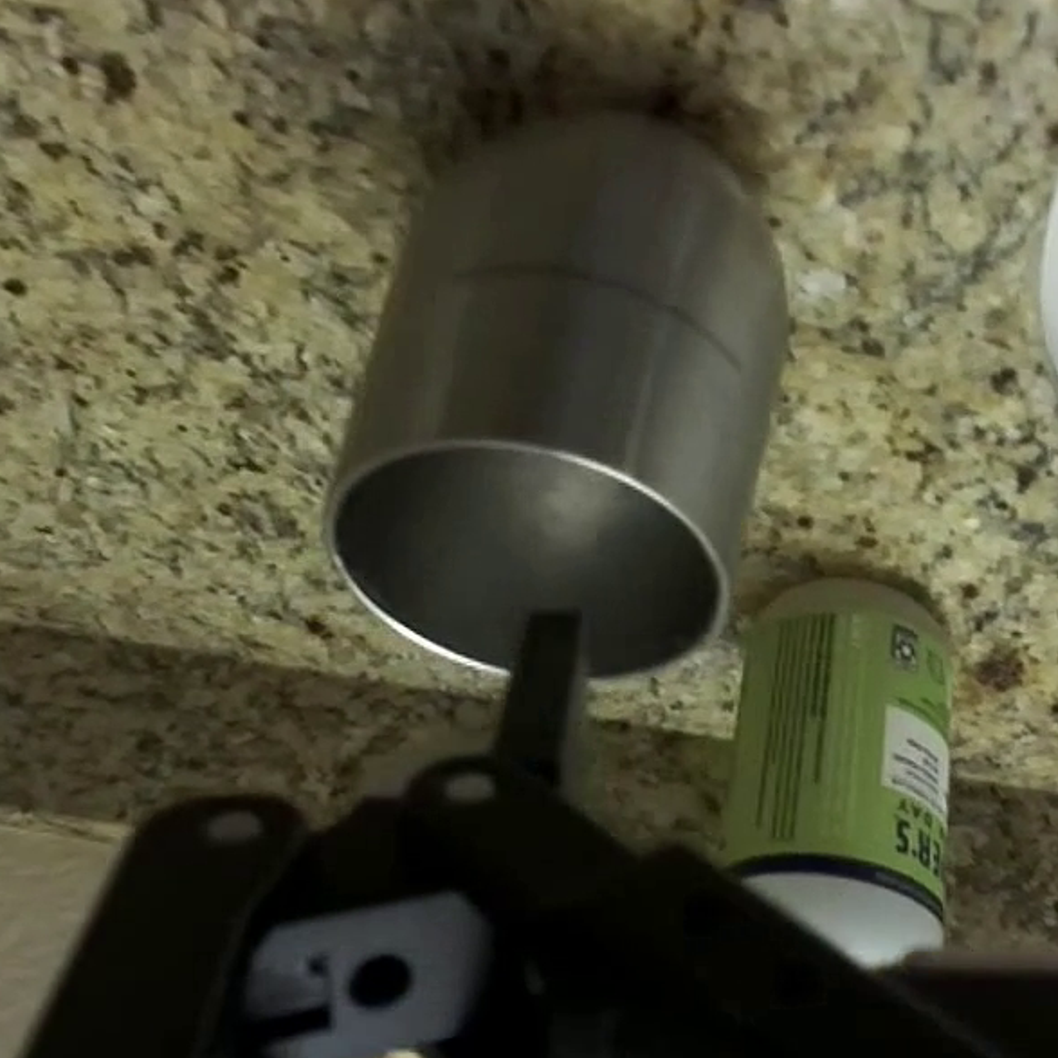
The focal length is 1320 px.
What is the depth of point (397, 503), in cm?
27.0
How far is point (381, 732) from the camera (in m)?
0.527
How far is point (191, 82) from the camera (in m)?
0.319
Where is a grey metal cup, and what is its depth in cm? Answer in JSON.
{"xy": [556, 438], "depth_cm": 23.2}
